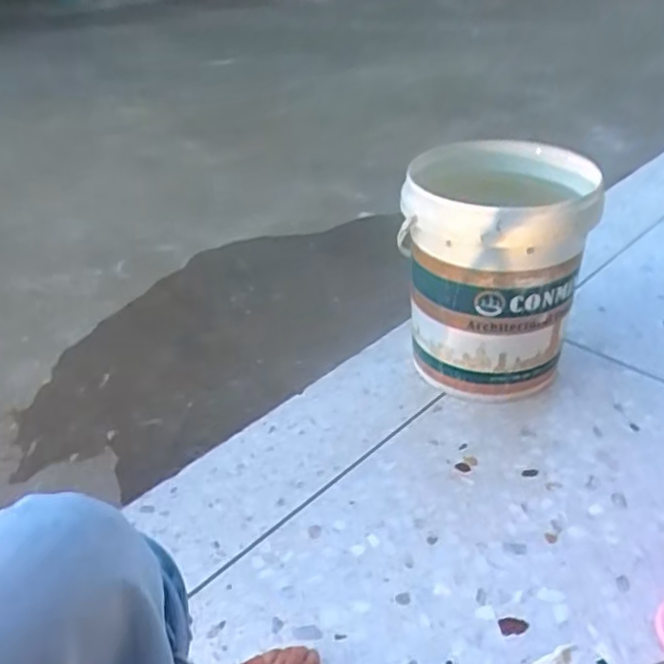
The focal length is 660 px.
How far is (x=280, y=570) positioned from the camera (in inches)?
35.00

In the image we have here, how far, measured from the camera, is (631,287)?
1419mm

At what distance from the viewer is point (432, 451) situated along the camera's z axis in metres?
1.052

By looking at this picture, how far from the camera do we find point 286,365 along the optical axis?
4.250 feet

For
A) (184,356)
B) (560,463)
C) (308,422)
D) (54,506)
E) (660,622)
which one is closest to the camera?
(54,506)

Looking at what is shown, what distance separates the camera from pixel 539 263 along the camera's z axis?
3.223 ft

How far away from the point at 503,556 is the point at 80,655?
2.209 ft

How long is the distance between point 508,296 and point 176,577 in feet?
2.333

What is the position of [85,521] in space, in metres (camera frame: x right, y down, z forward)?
(-0.135, 0.104, 0.360)

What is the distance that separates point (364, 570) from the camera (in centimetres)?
88.0

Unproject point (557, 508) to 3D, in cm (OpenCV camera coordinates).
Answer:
(32.3, 25.2, 94.3)

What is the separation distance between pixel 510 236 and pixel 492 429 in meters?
0.328

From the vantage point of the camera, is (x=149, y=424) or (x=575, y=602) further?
(x=149, y=424)

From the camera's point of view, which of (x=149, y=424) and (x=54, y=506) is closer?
(x=54, y=506)

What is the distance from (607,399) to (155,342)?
948mm

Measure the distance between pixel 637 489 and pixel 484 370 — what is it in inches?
11.45

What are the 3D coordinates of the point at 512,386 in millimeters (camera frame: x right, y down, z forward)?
(319, 97, 1164)

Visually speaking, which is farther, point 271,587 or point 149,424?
point 149,424

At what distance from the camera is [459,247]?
3.207 ft

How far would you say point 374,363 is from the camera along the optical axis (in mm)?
1237

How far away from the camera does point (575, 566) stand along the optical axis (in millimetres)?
867

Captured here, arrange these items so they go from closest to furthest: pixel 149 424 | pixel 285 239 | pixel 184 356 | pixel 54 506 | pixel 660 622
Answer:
pixel 54 506 < pixel 660 622 < pixel 149 424 < pixel 184 356 < pixel 285 239

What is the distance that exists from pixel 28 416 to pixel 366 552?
80.5cm
